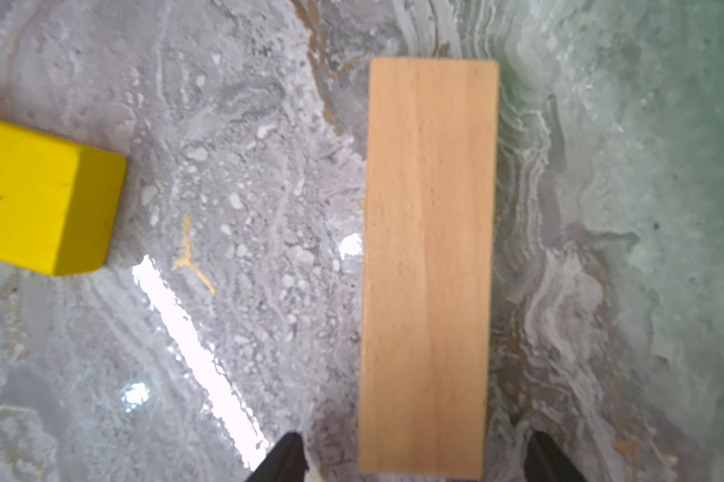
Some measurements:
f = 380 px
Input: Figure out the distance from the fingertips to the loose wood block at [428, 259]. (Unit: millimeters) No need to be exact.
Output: 48
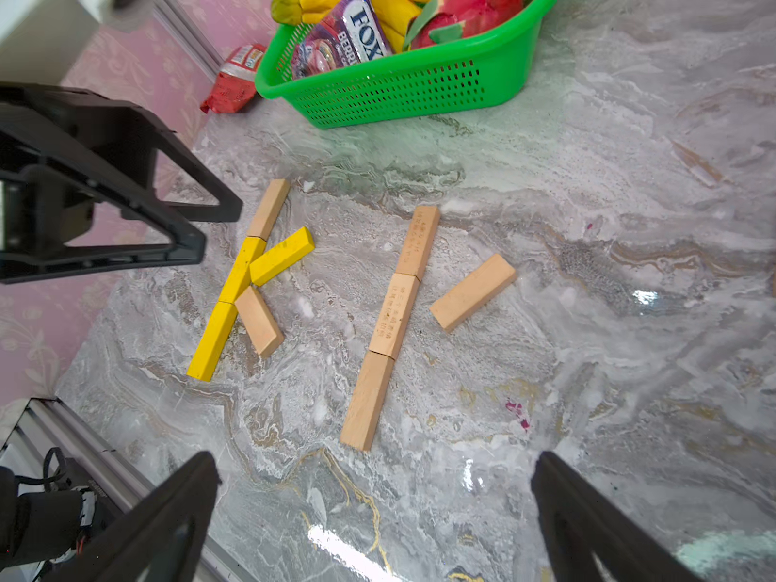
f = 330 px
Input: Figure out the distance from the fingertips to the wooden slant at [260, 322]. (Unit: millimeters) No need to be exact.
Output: 311
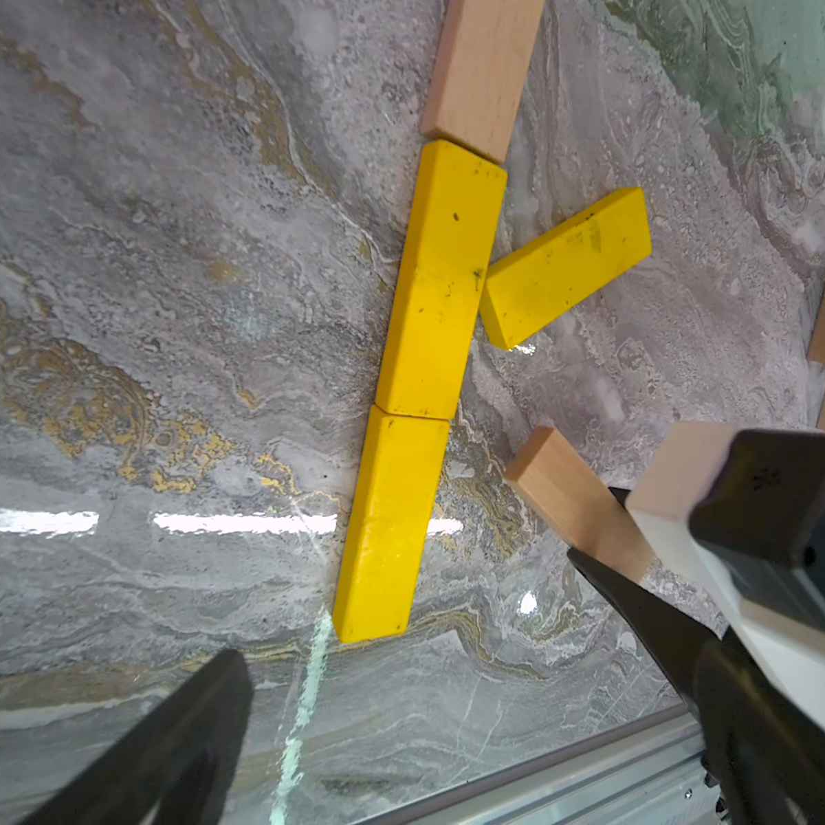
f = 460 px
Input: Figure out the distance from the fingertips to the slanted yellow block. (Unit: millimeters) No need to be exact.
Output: 154
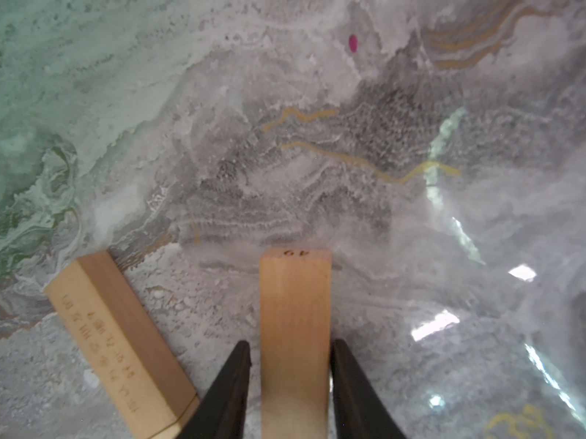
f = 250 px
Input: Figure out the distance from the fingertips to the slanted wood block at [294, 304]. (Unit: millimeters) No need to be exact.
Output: 25
